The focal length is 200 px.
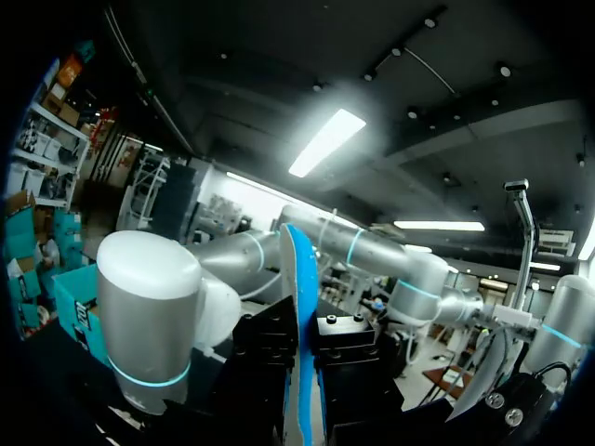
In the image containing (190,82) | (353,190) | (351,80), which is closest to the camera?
(351,80)

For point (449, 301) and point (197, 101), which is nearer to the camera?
point (449, 301)

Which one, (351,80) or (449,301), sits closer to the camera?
(449,301)

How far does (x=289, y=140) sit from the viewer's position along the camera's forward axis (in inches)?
131.01

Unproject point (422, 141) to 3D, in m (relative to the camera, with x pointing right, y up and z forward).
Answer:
(1.389, 1.001, 1.811)

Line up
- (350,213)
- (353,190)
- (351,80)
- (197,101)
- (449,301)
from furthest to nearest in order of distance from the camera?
(350,213) > (353,190) > (197,101) > (351,80) > (449,301)

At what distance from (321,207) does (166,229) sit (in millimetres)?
3719

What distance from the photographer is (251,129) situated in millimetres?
3342

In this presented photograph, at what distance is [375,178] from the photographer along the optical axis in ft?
11.728

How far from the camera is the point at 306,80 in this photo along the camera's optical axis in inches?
75.50

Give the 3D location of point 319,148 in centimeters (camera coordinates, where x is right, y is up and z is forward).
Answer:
(21.3, 102.0, 236.5)

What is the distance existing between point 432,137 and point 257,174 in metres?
3.831

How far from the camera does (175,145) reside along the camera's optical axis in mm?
3908

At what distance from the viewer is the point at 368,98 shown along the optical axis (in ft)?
6.136

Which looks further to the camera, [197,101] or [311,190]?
[311,190]

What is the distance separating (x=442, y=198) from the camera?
300.3 centimetres

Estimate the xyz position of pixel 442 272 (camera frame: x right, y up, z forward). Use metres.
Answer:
(0.352, -0.112, 0.393)

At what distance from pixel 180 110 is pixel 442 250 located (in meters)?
7.327

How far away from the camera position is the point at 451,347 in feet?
7.738

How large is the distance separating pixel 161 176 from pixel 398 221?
5395 mm

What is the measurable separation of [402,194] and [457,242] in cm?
234.1

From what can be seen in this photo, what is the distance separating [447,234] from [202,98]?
20.217 ft

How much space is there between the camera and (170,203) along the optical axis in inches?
63.40
